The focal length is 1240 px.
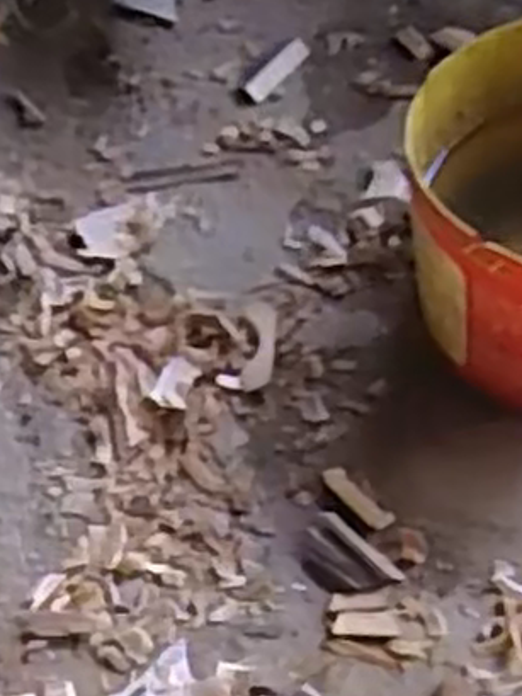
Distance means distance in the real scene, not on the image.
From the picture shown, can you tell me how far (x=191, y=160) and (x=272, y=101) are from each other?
0.175 ft

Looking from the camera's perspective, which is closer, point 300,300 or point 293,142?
point 300,300

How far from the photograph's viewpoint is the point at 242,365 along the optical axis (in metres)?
0.554

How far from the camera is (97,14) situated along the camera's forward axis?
0.702 meters

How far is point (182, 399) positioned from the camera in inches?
21.49

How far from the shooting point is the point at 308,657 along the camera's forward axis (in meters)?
0.474

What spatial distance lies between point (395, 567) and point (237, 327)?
13.7 cm

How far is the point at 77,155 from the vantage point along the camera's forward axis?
65.1cm

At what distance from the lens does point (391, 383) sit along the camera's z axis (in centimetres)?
54.7

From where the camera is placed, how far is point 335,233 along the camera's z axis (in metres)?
0.593

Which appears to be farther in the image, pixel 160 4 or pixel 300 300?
pixel 160 4

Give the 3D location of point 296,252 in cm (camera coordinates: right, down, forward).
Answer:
(1.7, -4.4, 59.2)

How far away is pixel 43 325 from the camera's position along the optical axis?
23.02 inches

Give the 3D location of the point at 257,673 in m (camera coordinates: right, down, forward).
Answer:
(-0.002, 0.126, 0.473)

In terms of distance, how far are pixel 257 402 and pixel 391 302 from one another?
0.080 m

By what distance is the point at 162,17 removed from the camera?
69.4 cm

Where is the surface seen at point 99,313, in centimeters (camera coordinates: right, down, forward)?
(-7.4, -1.5, 58.5)

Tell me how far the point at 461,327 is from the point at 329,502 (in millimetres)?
92

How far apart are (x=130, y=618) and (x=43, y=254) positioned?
0.198 m

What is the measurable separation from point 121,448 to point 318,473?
0.284 ft
